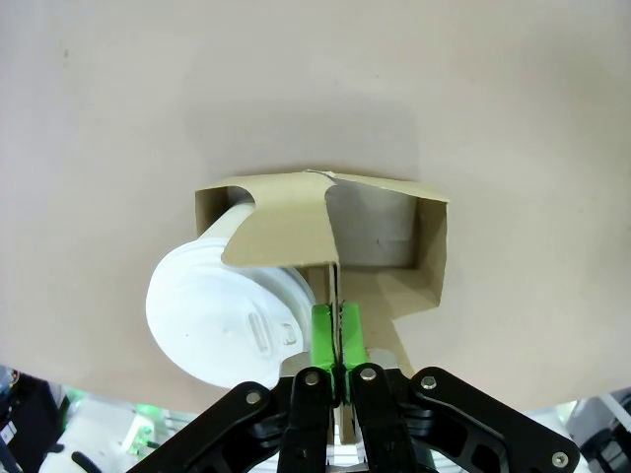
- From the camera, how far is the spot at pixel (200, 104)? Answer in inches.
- 12 inches
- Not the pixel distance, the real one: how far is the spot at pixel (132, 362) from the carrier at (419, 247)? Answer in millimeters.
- 356 millimeters
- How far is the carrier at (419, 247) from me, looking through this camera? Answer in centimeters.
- 33 centimeters
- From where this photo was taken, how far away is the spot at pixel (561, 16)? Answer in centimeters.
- 26 centimeters
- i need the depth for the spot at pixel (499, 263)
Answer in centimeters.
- 34 centimeters
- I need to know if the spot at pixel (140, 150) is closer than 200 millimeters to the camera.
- nope
